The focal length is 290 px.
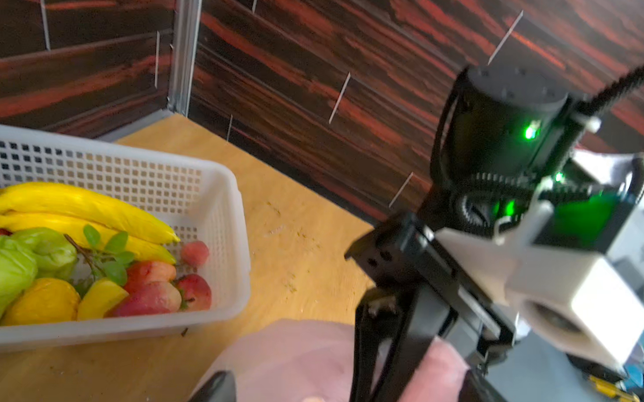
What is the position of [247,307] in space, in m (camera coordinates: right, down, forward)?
(-0.113, 0.157, 0.461)

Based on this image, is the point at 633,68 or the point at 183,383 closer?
the point at 183,383

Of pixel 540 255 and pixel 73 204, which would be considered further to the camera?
pixel 73 204

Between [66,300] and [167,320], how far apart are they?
0.119 m

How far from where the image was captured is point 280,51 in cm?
65.1

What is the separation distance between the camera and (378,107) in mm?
641

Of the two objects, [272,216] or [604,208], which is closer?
[604,208]

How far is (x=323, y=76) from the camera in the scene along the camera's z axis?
64.7 cm

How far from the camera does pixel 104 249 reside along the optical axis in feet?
1.238

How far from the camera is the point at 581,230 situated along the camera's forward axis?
0.097m

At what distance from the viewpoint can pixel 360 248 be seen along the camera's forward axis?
0.182 m

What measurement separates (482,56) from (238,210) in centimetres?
50.5

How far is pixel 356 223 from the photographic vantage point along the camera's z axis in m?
0.714

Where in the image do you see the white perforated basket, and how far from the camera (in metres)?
(92, 166), 0.442 metres

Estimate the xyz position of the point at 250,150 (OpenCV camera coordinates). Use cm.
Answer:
(-18.2, -11.9, 79.7)

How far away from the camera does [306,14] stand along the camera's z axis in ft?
1.974

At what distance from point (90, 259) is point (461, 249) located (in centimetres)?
42.1

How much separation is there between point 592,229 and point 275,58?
66.5 cm
